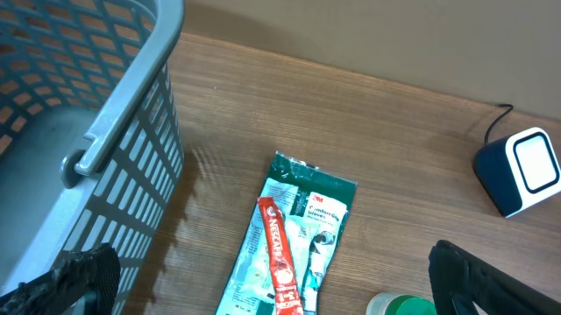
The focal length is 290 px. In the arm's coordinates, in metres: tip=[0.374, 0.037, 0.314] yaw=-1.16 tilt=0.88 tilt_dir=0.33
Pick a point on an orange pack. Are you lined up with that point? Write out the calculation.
Orange pack: pixel (287, 297)
Spot straight below the gripper: (257, 277)
Offset right in the image ≈ 0.037 m
Offset up in the image ≈ -0.022 m
Image right, in the arm's axes = (cos(yaw), sin(yaw)) = (cos(-1.16), sin(-1.16)) = (0.399, -0.917)
Image up, in the arm's axes = (-sin(yaw), cos(yaw)) = (0.917, 0.399)
Move = offset right * image right + offset up * image up = 0.037 * (0.399, -0.917) + (-0.022) * (0.917, 0.399) = (-0.005, -0.043) m
New position = tip + move = (0.374, 0.037) + (-0.005, -0.043) = (0.369, -0.006) m
Distance to move = sqrt((-0.005)^2 + (-0.043)^2) = 0.043 m
Lined up (within 0.02 m)? 0.043 >= 0.02, so no
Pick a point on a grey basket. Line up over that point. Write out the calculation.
Grey basket: pixel (92, 147)
Spot straight below the gripper: (257, 277)
Offset right in the image ≈ -0.100 m
Offset up in the image ≈ 0.060 m
Image right, in the arm's axes = (cos(yaw), sin(yaw)) = (cos(-1.16), sin(-1.16)) = (0.399, -0.917)
Image up, in the arm's axes = (-sin(yaw), cos(yaw)) = (0.917, 0.399)
Move = offset right * image right + offset up * image up = -0.100 * (0.399, -0.917) + 0.060 * (0.917, 0.399) = (0.015, 0.116) m
New position = tip + move = (0.374, 0.037) + (0.015, 0.116) = (0.389, 0.153) m
Distance to move = sqrt(0.015^2 + 0.116^2) = 0.117 m
Lined up before the move (within 0.02 m)? 0.117 >= 0.02, so no
